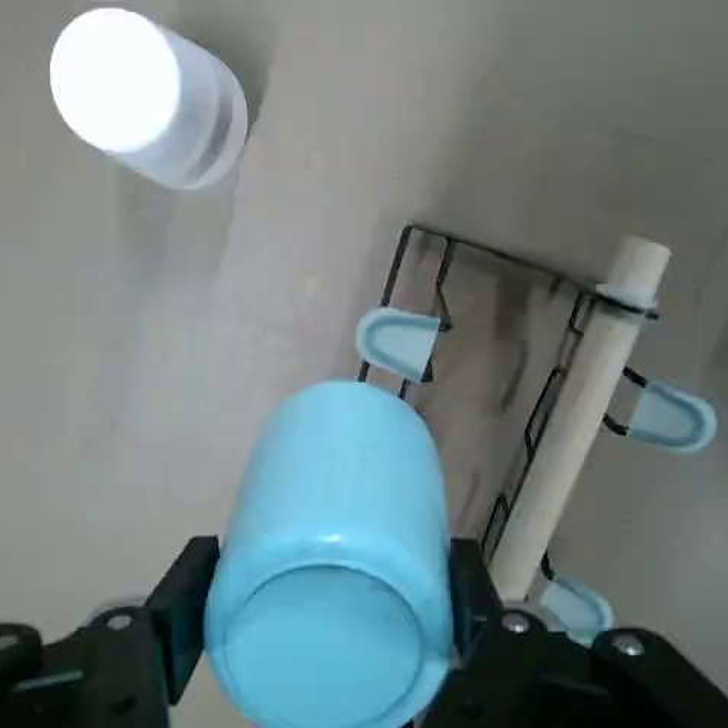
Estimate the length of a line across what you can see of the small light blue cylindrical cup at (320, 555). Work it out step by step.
True size ≈ 5.2 cm
Edges: (222, 555), (446, 555)
Apparent size = 446 - 222 = 224 px
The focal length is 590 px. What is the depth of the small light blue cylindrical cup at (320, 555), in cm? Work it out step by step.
Distance = focal length × true size / apparent size = 590 × 5.2 / 224 = 13.7 cm
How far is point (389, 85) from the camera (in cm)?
31.6
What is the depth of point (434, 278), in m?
0.336
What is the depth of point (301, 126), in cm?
32.3
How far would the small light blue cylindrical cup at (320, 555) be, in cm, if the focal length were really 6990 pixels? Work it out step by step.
Distance = focal length × true size / apparent size = 6990 × 5.2 / 224 = 162.3 cm
